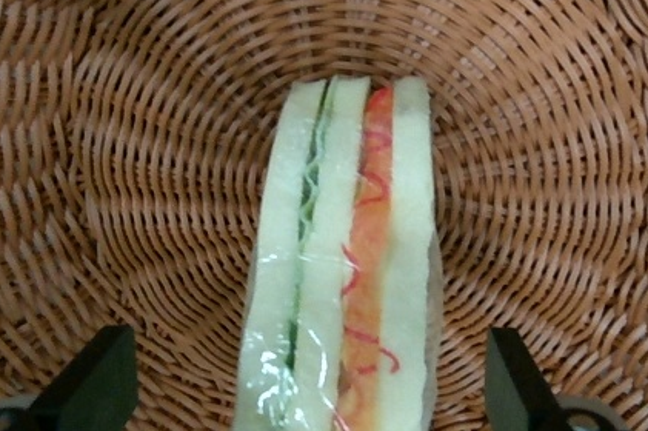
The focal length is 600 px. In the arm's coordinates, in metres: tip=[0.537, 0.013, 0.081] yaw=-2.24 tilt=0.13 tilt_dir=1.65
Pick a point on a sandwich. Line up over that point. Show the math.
Sandwich: at (348, 291)
Spot straight below the gripper: (315, 336)
Gap right in the picture ≈ 0.009 m
Gap up in the picture ≈ 0.013 m
Picture right, in the arm's axes = (cos(yaw), sin(yaw)) = (cos(-2.24), sin(-2.24)) = (-0.620, -0.784)
Picture up, in the arm's axes = (-sin(yaw), cos(yaw)) = (0.784, -0.620)
Move = gap right × picture right + gap up × picture up = 0.009 × (-0.620, -0.784) + 0.013 × (0.784, -0.620) = (0.005, -0.015) m
Target = tip + move = (0.537, 0.013) + (0.005, -0.015) = (0.542, -0.002) m
Distance to move = √(0.005² + (-0.015)²) = 0.016 m
Lined up before the move (within 0.02 m)? 0.016 < 0.02, so yes
